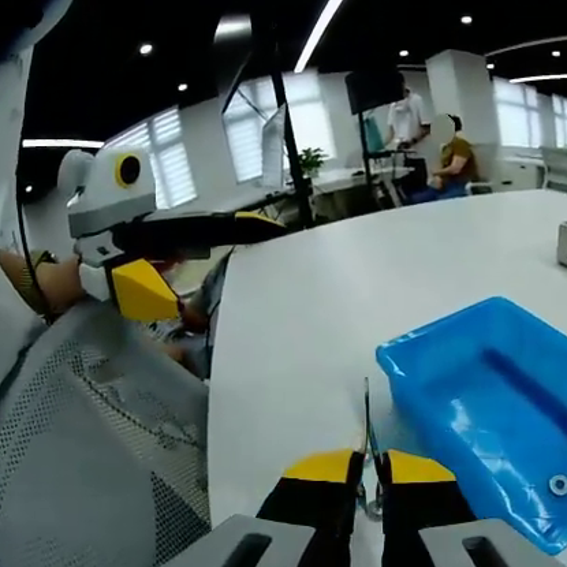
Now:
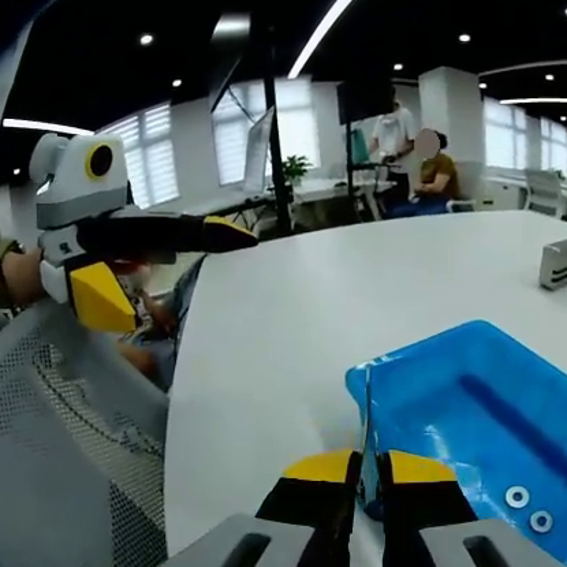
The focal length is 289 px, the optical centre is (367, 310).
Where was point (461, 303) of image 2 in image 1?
[481, 283]
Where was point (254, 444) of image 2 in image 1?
[292, 422]
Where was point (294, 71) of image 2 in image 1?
[300, 65]
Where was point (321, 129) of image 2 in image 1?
[334, 120]
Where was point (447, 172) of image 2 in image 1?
[463, 155]
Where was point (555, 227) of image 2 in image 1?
out of view
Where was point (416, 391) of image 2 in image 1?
[441, 365]
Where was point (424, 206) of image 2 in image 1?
[443, 190]
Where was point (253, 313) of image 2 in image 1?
[283, 303]
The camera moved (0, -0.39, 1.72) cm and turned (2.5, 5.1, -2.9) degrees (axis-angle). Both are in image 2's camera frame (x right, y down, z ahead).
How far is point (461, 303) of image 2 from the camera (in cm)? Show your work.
Same point in image 1: (481, 283)
Lens distortion: too large to triangulate
Estimated depth ≈ 35.3 cm
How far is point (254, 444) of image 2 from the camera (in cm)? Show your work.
Same point in image 1: (292, 422)
Lens distortion: too large to triangulate
Estimated depth ≈ 18.5 cm
